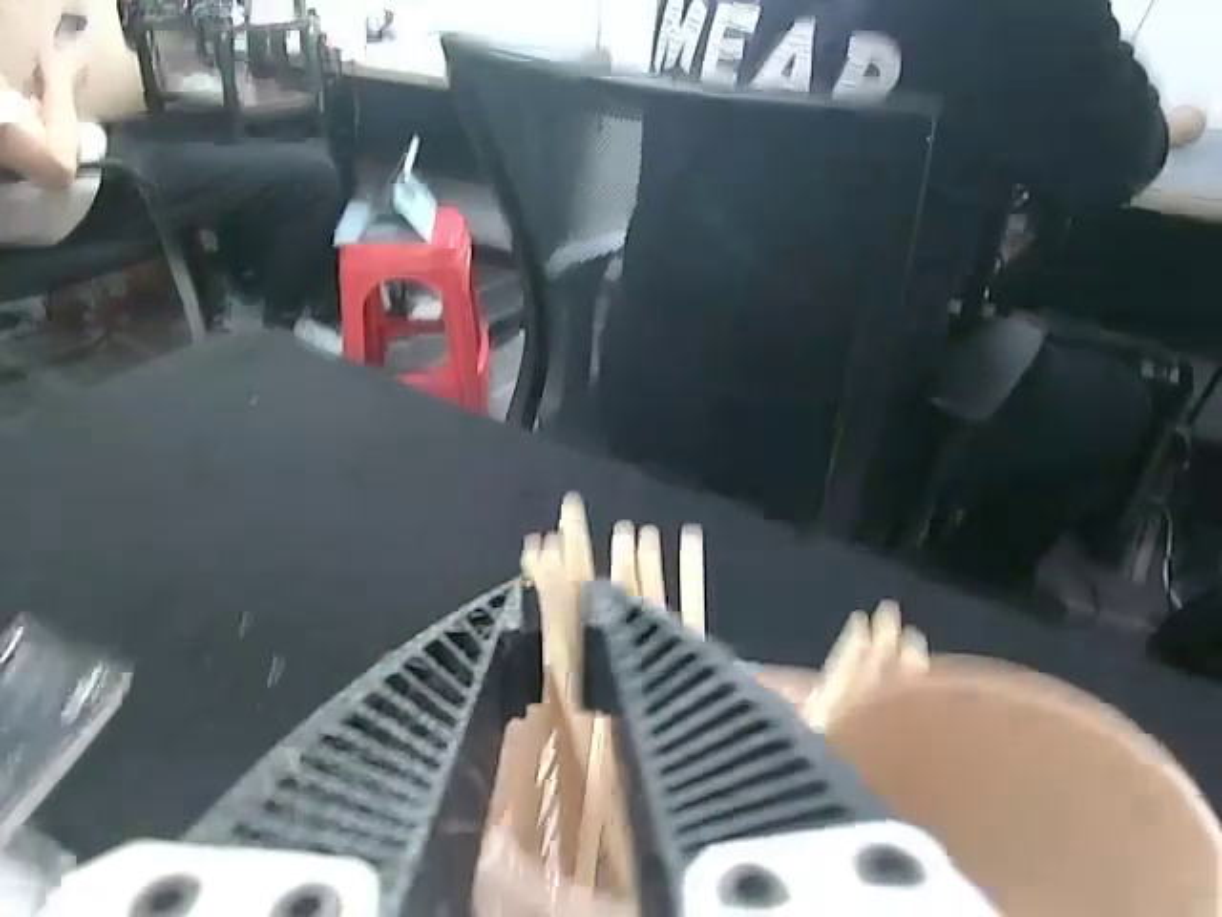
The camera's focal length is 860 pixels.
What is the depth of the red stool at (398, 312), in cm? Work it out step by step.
Physical span ~ 21.4 cm
Opposite edges: (343, 315), (478, 308)
Span in pixels = sqrt((478 - 343)**2 + (315 - 308)**2) = 135 px
Depth = focal length * physical span / span in pixels = 860 * 21.4 / 135 = 136.3 cm
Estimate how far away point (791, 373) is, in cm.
72.3
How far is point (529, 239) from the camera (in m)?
0.786
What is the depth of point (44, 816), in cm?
33.3
